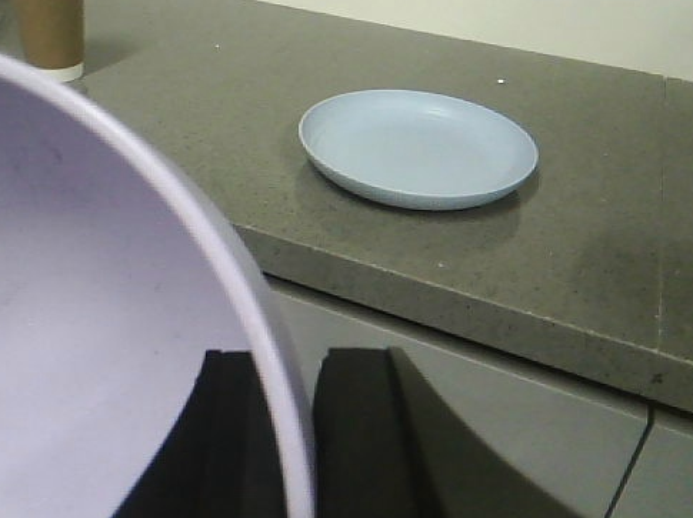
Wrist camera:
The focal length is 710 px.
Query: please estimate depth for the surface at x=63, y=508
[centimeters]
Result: 15.6 centimeters
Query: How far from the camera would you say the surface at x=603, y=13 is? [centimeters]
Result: 95.3 centimeters
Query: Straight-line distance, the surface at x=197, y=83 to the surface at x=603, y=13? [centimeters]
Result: 54.8 centimeters
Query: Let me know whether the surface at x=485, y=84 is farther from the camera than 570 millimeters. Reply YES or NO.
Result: YES
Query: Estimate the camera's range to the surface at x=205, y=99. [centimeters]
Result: 77.7 centimeters
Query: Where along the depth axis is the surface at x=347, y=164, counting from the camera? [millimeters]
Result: 662 millimeters
